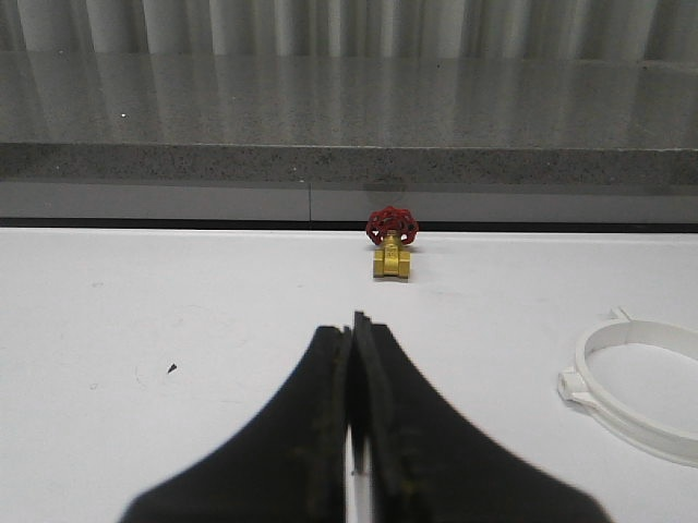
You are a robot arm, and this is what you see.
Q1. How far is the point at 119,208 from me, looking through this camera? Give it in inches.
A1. roughly 23.2 in

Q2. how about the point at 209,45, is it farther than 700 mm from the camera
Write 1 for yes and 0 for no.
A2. 1

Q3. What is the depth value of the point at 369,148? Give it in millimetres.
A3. roughly 543 mm

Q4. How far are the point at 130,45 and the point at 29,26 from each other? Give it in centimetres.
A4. roughly 19.5 cm

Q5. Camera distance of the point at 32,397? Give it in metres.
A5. roughly 0.361 m

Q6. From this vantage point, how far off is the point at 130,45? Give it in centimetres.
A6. roughly 109.2 cm

